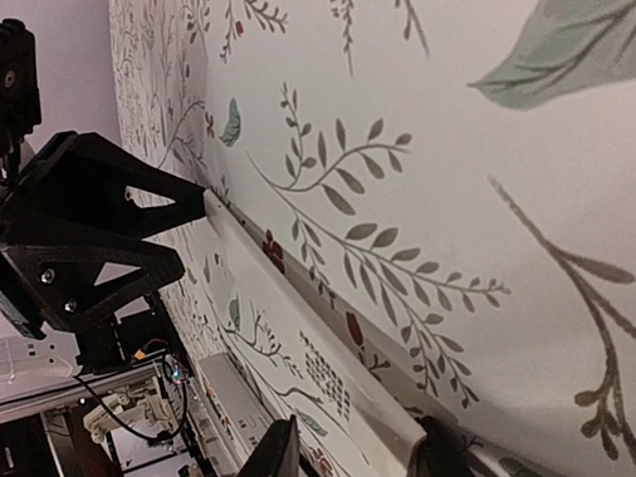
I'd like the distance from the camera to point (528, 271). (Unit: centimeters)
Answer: 6cm
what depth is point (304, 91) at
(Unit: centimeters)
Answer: 10cm
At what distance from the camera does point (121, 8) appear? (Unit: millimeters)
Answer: 386mm
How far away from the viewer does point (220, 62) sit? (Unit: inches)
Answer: 6in
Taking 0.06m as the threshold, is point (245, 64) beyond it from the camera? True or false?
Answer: true
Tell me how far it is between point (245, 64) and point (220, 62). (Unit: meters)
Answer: 0.03m
